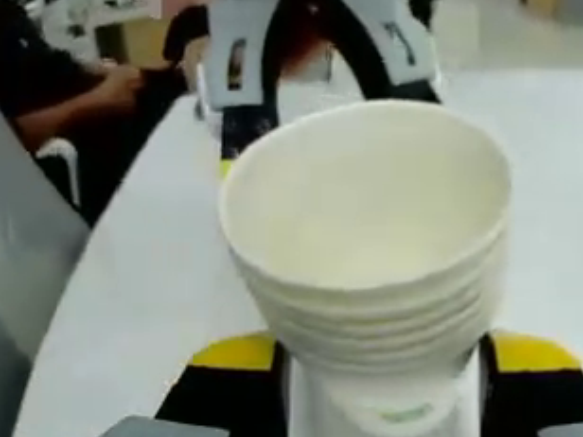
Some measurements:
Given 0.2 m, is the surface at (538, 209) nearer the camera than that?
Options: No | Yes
No

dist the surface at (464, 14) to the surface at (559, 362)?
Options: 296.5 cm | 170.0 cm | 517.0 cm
517.0 cm

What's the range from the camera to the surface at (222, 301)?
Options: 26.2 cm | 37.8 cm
26.2 cm

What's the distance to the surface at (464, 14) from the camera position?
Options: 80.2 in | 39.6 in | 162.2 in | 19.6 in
162.2 in

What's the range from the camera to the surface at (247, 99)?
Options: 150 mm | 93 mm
150 mm

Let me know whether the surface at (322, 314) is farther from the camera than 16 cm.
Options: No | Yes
No

